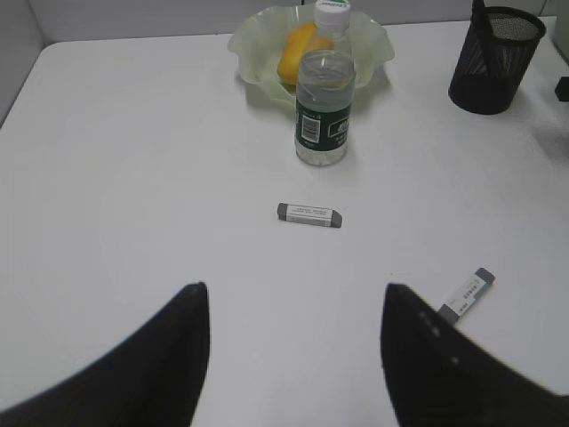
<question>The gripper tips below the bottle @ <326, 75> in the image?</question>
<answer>Yes.</answer>
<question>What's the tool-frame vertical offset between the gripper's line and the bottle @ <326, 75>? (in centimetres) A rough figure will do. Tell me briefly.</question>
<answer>4cm up relative to the gripper axis.</answer>
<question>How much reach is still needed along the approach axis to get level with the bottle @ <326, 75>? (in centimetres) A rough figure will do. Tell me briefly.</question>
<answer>Looks like 33cm.</answer>
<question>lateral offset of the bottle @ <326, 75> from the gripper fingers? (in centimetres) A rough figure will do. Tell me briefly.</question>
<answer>Estimate: 3cm right.</answer>
